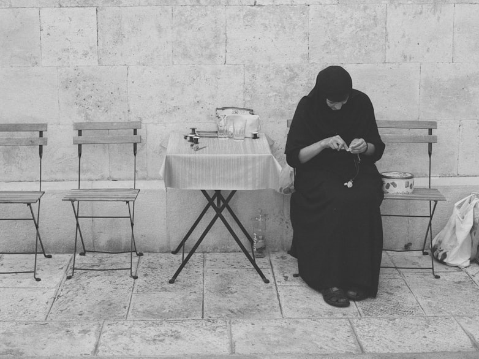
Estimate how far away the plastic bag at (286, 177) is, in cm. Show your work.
Opposite edges: (288, 164), (285, 194)
Actual span ≈ 23.3 cm
Apparent span = √((288 - 285)² + (194 - 164)²) = 30 px
Focal length ≈ 720 px
Distance = focal length × actual span / apparent span = 720 × 23.3 / 30 = 559.2 cm
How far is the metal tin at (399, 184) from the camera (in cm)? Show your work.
Opposite edges: (382, 183), (414, 183)
Actual span ≈ 23.5 cm
Apparent span = 414 - 382 = 32 px
Distance = focal length × actual span / apparent span = 720 × 23.5 / 32 = 528.8 cm
